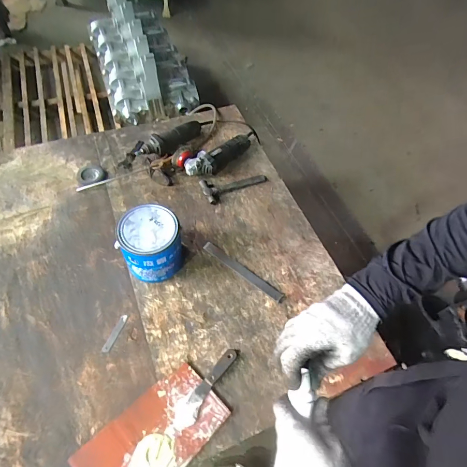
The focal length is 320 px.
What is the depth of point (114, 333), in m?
0.811
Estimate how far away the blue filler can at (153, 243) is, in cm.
86.6
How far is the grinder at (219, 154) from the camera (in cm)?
113.4
